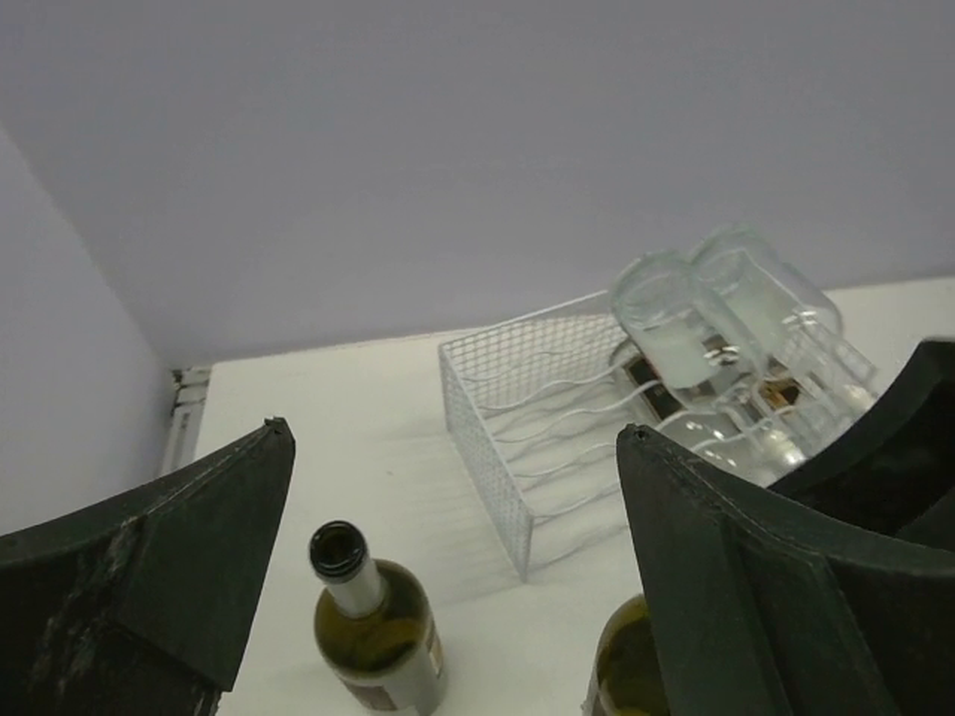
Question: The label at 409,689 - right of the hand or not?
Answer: Nope.

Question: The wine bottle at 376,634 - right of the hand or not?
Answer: Nope.

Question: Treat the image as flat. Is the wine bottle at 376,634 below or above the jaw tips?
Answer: Below.

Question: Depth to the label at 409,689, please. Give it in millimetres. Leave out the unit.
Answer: 394

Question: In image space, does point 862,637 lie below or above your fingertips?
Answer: Below.

